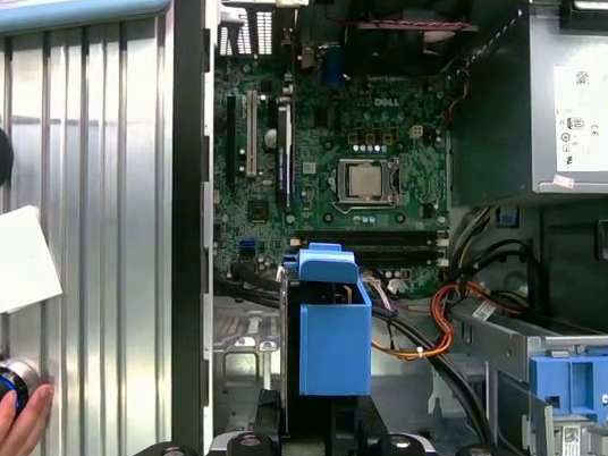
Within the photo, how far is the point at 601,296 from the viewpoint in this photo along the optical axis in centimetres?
39.0

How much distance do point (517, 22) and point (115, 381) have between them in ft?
1.616

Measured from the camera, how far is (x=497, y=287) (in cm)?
48.1

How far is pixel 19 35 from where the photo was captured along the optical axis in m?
0.458

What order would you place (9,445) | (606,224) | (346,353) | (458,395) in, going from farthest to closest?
(9,445) → (458,395) → (606,224) → (346,353)

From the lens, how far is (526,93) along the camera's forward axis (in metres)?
0.339

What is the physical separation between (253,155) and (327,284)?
1.087ft

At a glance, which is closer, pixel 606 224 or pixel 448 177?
pixel 606 224

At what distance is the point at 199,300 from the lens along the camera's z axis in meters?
0.295

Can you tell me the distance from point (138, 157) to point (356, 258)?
248 millimetres

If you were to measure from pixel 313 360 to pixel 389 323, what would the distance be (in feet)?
0.958

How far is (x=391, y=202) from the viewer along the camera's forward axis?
46.3 cm

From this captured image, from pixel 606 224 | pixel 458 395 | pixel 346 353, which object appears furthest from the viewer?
pixel 458 395

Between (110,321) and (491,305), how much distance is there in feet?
1.246

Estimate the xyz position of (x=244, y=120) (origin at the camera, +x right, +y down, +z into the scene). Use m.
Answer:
(-0.061, -0.109, 0.454)

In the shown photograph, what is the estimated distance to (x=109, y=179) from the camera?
0.461 m

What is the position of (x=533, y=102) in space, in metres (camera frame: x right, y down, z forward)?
(0.169, -0.092, 0.333)

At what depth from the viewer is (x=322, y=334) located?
123 millimetres

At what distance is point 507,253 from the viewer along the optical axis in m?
0.479

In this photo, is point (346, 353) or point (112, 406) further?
point (112, 406)

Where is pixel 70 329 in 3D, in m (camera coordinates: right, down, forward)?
(-0.241, 0.105, 0.453)

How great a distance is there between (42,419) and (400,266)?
392 mm

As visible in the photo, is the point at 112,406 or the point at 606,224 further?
the point at 112,406
